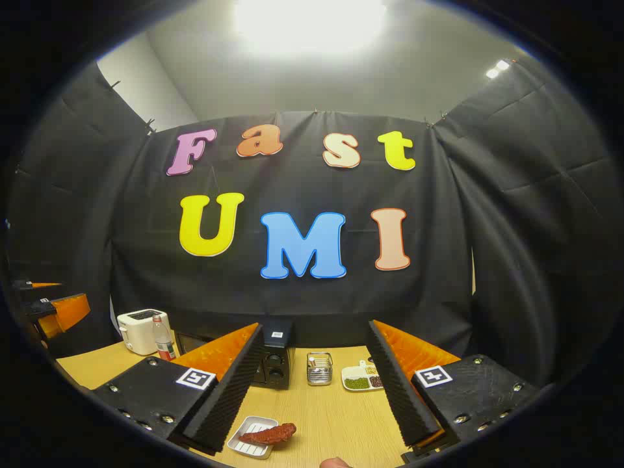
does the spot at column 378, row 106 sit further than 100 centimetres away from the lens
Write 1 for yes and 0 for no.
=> 1
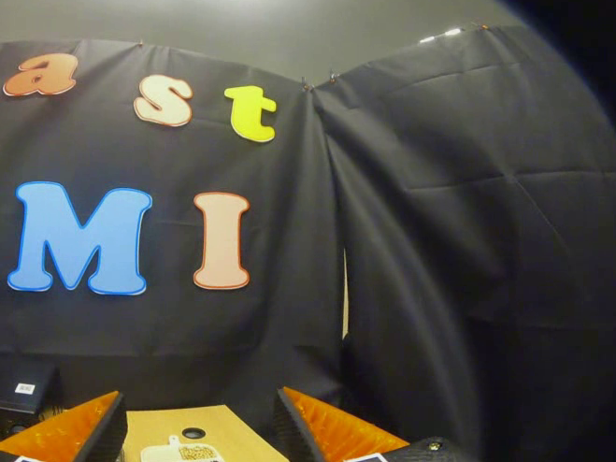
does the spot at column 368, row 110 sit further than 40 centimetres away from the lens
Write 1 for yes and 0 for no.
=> 1
